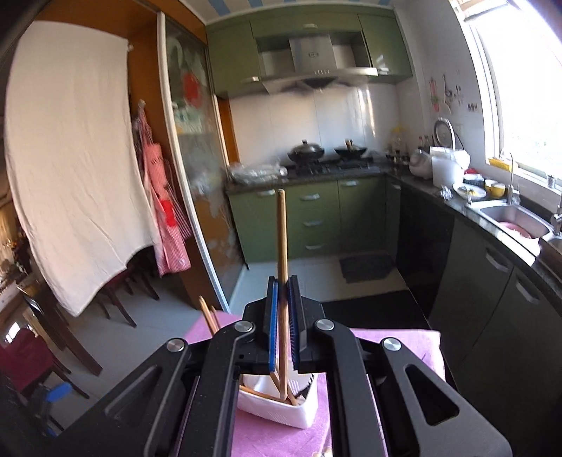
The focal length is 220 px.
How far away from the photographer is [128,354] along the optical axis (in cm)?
115.7

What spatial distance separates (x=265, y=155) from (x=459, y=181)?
1700 millimetres

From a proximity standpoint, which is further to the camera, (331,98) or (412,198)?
(331,98)

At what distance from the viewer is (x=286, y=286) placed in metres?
0.117

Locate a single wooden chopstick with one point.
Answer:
[281,232]

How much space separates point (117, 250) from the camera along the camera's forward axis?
0.875m

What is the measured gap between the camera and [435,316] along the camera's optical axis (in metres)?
0.902

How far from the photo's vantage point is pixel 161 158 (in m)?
1.059

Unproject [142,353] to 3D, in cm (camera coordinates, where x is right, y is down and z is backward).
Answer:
(-101.4, 90.0, -117.6)

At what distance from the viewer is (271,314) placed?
0.093 meters

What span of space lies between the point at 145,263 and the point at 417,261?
234.1 centimetres

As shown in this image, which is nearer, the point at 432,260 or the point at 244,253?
the point at 432,260

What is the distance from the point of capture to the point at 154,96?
91.1cm

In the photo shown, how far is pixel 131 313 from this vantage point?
159.5 cm

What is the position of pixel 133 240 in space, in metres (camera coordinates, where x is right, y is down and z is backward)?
(-0.846, 0.050, -1.056)

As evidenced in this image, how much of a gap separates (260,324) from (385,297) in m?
1.549

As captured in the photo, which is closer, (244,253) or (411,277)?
(411,277)

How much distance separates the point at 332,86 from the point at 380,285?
1848 mm
